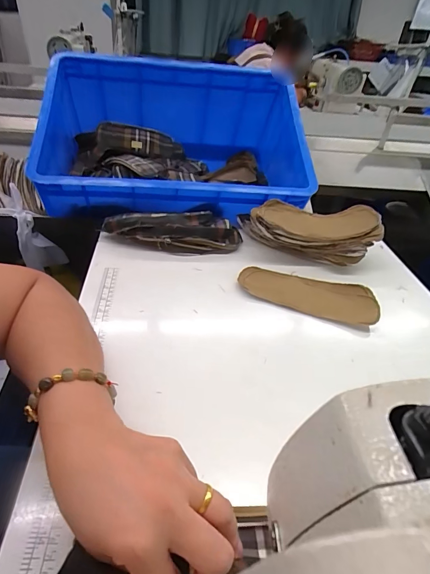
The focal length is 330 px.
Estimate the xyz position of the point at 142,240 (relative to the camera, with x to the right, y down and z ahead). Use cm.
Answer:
(-12.3, -7.7, 55.3)

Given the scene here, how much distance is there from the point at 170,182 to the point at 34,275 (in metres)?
0.315

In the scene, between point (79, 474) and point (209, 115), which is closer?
point (79, 474)

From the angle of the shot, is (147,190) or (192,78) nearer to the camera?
(147,190)

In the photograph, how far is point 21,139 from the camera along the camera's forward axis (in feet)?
2.722

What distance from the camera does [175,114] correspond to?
84.8 cm

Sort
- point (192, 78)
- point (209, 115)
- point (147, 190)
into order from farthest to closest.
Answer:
point (209, 115) > point (192, 78) > point (147, 190)

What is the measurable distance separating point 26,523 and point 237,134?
0.897 meters

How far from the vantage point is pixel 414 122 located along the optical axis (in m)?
1.013

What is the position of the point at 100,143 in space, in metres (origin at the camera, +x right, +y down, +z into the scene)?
(-0.263, -0.326, 0.756)

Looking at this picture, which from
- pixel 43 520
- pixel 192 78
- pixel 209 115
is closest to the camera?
pixel 43 520

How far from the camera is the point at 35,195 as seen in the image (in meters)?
0.655

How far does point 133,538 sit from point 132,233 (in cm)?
44.1

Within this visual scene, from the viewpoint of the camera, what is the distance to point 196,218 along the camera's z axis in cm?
56.4

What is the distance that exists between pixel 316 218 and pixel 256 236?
109 mm

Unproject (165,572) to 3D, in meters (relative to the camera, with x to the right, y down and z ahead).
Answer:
(-0.029, 0.166, 0.183)

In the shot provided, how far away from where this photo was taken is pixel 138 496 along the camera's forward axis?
19.1 centimetres

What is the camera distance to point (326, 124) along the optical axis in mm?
1374

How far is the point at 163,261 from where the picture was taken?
52.9 cm

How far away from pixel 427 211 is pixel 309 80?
137.9cm

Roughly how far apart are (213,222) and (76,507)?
0.465 meters

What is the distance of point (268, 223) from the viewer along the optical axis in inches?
21.65
